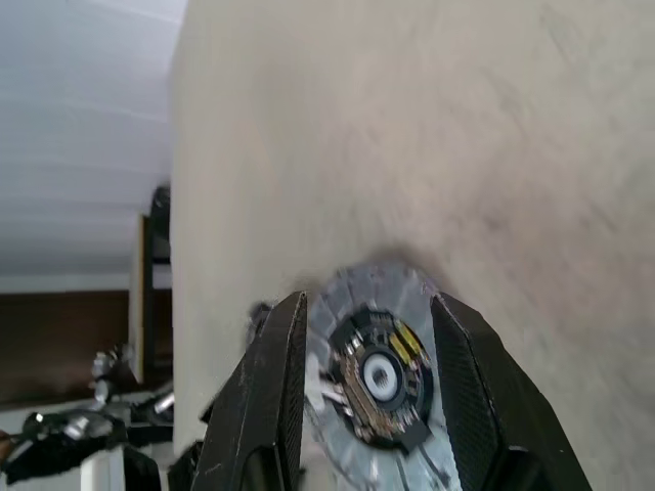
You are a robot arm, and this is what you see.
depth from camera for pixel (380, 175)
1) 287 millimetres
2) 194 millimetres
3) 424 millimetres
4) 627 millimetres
2
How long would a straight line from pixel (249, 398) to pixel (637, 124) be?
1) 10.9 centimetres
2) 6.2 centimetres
1
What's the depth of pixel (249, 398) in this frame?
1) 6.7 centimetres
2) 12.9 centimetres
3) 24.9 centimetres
1
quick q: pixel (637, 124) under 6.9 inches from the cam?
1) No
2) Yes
2
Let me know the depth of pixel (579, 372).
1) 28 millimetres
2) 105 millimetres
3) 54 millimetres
2
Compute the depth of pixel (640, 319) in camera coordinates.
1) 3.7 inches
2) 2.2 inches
1
